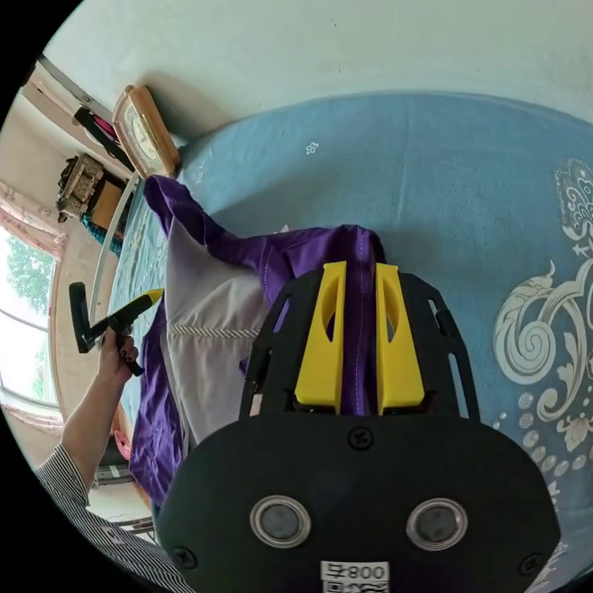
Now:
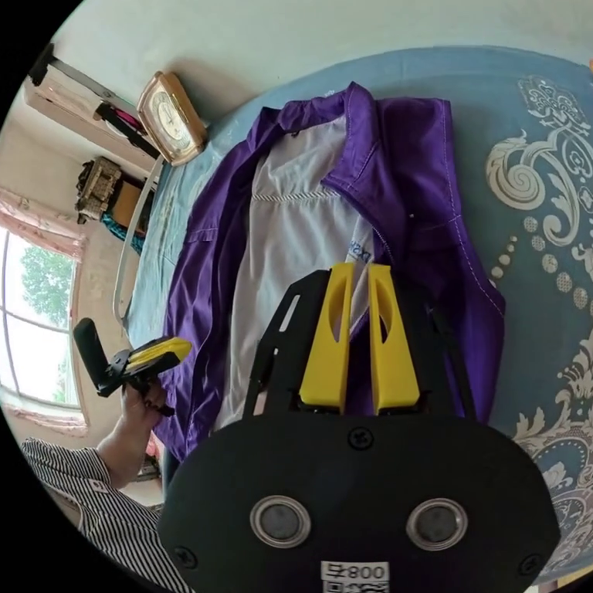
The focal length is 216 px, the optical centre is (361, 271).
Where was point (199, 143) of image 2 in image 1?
[171, 170]
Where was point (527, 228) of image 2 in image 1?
[521, 405]
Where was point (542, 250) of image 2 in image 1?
[528, 427]
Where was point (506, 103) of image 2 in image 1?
[539, 211]
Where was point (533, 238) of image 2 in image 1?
[523, 415]
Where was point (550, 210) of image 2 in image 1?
[551, 382]
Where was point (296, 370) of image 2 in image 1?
on the gripper
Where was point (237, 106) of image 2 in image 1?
[213, 129]
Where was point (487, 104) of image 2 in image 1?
[515, 212]
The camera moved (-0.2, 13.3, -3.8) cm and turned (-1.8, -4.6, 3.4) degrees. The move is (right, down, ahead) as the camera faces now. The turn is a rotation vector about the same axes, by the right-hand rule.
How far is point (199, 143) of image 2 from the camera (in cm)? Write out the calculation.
Same point in image 1: (171, 170)
Lens distortion: too large to triangulate
Depth ≈ 47.7 cm
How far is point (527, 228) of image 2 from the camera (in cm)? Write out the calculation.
Same point in image 1: (521, 405)
Lens distortion: too large to triangulate
Depth ≈ 15.6 cm
